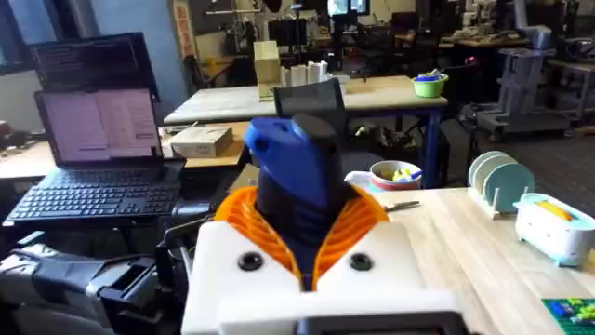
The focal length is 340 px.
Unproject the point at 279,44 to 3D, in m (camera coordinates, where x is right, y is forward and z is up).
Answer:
(-0.232, 3.598, 1.257)

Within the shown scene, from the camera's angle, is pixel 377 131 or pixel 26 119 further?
pixel 377 131

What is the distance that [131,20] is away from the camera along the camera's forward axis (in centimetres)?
219.2

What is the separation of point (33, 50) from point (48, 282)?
63.39 inches

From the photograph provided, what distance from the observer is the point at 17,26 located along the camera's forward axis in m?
1.971

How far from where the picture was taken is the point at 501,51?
3205mm

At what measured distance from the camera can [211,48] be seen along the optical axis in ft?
12.462

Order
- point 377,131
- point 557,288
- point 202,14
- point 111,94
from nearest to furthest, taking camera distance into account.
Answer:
1. point 557,288
2. point 111,94
3. point 377,131
4. point 202,14

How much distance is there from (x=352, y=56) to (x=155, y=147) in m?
3.700

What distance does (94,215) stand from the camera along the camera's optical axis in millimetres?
859

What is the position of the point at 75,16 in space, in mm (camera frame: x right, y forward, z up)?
(-1383, 2086, 902)

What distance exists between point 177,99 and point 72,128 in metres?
1.461

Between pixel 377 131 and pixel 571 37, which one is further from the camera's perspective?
pixel 571 37

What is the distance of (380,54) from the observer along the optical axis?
4381 mm

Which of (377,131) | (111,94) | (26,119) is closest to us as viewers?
(111,94)

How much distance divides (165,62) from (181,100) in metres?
0.265

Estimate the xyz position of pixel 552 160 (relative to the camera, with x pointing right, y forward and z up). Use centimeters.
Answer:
(192.7, 261.0, 2.1)

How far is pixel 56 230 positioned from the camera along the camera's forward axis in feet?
2.948

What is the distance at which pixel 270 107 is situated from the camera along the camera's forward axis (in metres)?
1.900

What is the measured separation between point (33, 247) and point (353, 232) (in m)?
0.471

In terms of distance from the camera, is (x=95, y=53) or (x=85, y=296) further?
(x=95, y=53)

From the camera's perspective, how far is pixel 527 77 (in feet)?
9.989

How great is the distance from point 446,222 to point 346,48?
12.755ft
